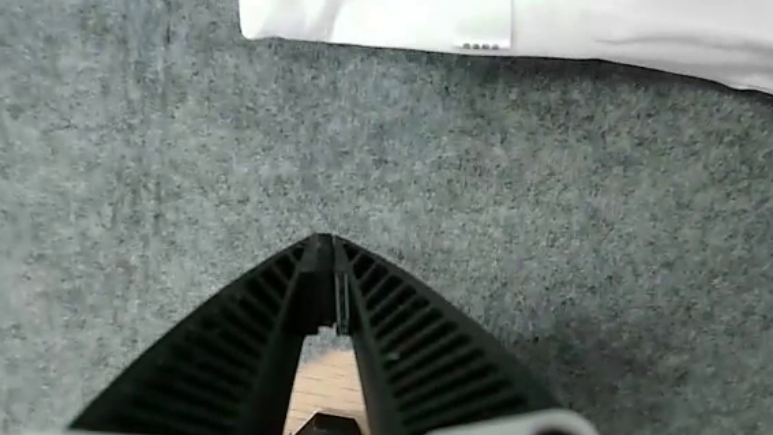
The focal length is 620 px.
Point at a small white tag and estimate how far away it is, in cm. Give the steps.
Position in the image: (483, 27)
Opposite edges: (456, 21), (511, 21)
Apparent size = 511 - 456 = 55 px
True size ≈ 1.4 cm
Depth = focal length × true size / apparent size = 620 × 1.4 / 55 = 15.8 cm
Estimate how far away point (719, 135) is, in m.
0.175
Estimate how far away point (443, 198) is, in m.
0.183
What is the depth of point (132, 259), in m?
0.190
